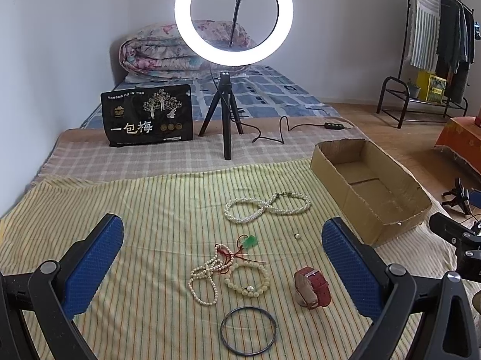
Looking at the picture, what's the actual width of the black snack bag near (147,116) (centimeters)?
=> Maybe 14.5 cm.
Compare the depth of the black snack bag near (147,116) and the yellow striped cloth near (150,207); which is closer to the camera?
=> That's the yellow striped cloth.
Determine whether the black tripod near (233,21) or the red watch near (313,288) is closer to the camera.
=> The red watch is the nearer one.
